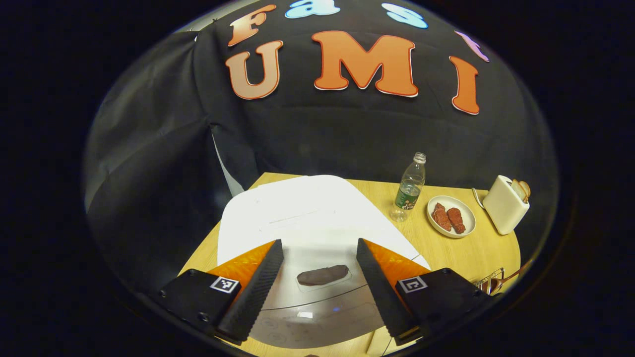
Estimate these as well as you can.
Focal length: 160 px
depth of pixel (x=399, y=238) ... 16 centimeters.
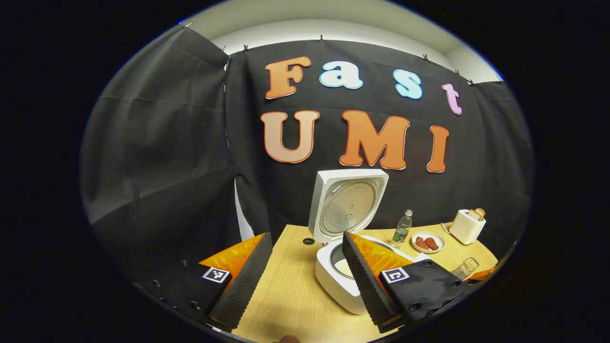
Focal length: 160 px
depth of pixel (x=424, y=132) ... 63 centimeters.
